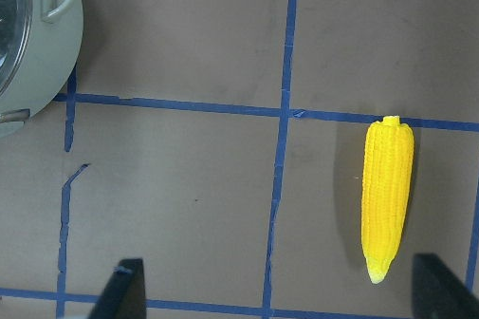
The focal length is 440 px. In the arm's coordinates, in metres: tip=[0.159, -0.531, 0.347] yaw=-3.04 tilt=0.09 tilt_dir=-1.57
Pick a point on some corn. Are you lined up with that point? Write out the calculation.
Corn: pixel (389, 140)
Going straight down, the gripper lands at: (253, 155)
Error right in the image ~ 0.140 m
Error up in the image ~ 0.019 m
Image right, in the arm's axes = (cos(yaw), sin(yaw)) = (cos(-3.04), sin(-3.04)) = (-0.995, -0.101)
Image up, in the arm's axes = (-sin(yaw), cos(yaw)) = (0.101, -0.995)
Move = error right * image right + error up * image up = 0.140 * (-0.995, -0.101) + 0.019 * (0.101, -0.995) = (-0.137, -0.033) m
Target = tip + move = (0.159, -0.531) + (-0.137, -0.033) = (0.022, -0.564) m
Length of the move = sqrt((-0.137)**2 + (-0.033)**2) = 0.141 m
Lined up (within 0.02 m)? 0.141 >= 0.02, so no
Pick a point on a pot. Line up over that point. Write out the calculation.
Pot: pixel (9, 9)
Going straight down, the gripper lands at: (253, 155)
Error right in the image ~ -0.247 m
Error up in the image ~ 0.162 m
Image right, in the arm's axes = (cos(yaw), sin(yaw)) = (cos(-3.04), sin(-3.04)) = (-0.995, -0.101)
Image up, in the arm's axes = (-sin(yaw), cos(yaw)) = (0.101, -0.995)
Move = error right * image right + error up * image up = -0.247 * (-0.995, -0.101) + 0.162 * (0.101, -0.995) = (0.262, -0.136) m
Target = tip + move = (0.159, -0.531) + (0.262, -0.136) = (0.421, -0.667) m
Length of the move = sqrt(0.262**2 + (-0.136)**2) = 0.295 m
Already lined up (within 0.02 m)? 0.295 >= 0.02, so no
